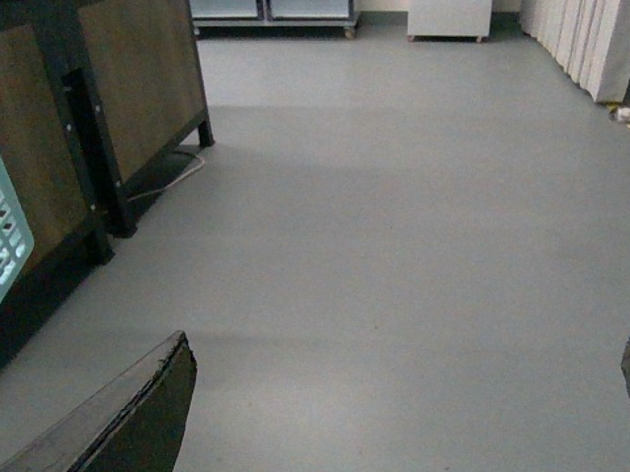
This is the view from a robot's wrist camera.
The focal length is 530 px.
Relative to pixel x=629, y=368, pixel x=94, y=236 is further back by 114.9 cm.
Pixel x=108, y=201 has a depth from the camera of 128.6 cm.
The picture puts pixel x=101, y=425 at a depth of 7.5 cm.
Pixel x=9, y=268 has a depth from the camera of 59.2 cm.
